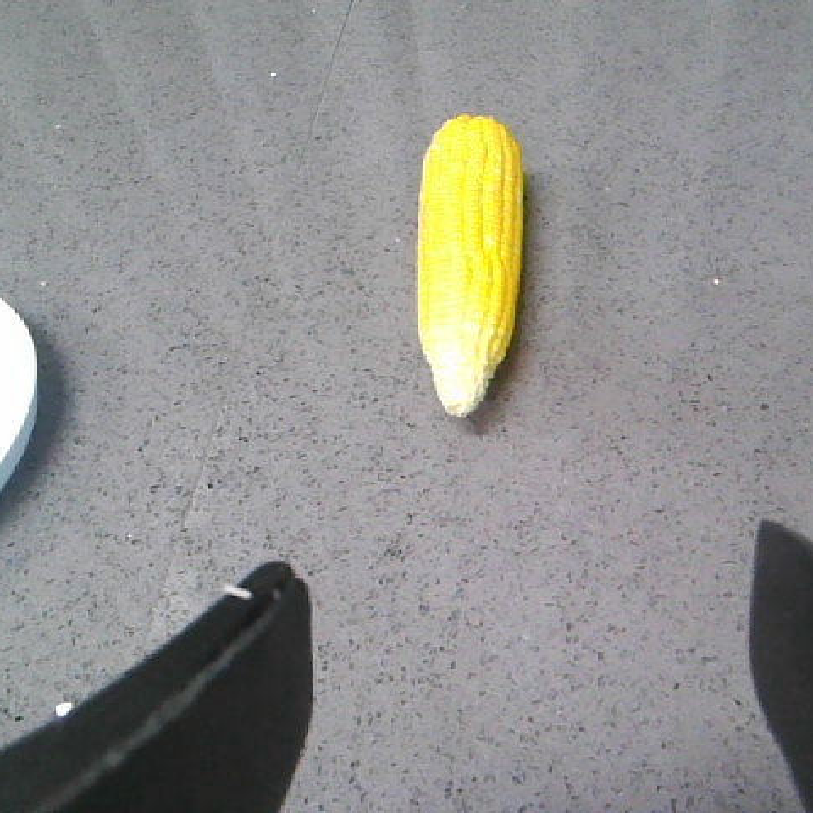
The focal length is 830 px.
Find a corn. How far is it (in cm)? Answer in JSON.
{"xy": [475, 182], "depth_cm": 39.2}
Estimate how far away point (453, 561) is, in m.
0.315
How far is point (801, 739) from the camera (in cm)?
10.1
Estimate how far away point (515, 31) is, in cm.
57.8
